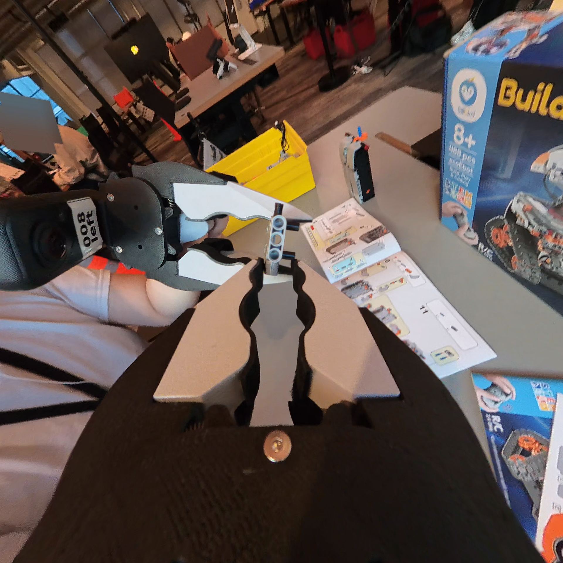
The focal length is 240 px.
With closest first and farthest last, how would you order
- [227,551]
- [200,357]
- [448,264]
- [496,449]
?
[227,551] → [200,357] → [496,449] → [448,264]

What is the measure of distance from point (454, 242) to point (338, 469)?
0.41m

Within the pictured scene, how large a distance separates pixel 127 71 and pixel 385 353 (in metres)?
7.22

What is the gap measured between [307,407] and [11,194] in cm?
398.2

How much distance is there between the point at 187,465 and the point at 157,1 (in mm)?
7583

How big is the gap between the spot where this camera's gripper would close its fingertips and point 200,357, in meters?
0.09

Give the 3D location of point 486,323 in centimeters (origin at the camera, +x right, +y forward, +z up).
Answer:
(24.3, 28.0, -5.0)

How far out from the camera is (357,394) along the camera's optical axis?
64 millimetres

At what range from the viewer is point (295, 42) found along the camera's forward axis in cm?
486.5

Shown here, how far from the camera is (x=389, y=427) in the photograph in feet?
0.19

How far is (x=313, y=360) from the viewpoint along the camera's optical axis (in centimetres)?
7.3

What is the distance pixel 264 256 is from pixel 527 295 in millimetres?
414

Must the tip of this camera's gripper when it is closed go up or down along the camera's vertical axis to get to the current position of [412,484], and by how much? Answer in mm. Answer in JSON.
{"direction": "down", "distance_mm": 52}

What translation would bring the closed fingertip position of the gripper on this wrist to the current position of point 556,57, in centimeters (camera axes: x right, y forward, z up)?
(18.4, 0.3, 13.6)

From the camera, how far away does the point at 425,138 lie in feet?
1.66

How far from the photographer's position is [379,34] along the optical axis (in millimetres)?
3066

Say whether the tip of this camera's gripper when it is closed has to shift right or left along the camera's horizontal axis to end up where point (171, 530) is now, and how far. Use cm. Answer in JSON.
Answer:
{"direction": "left", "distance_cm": 1.7}

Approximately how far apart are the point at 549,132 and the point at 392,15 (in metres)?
3.46

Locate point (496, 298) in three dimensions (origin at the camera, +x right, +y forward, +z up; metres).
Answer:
(0.264, 0.290, -0.021)

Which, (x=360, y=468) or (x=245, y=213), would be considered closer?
(x=360, y=468)

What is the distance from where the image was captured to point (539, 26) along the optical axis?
0.18 m

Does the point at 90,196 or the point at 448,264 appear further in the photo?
the point at 448,264

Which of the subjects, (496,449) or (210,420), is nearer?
(210,420)

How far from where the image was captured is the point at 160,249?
186 millimetres

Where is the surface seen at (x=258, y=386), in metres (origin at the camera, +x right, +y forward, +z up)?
(-0.033, 0.334, -0.148)

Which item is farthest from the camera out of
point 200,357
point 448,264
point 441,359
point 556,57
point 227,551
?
point 448,264

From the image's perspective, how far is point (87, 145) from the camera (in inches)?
104.15
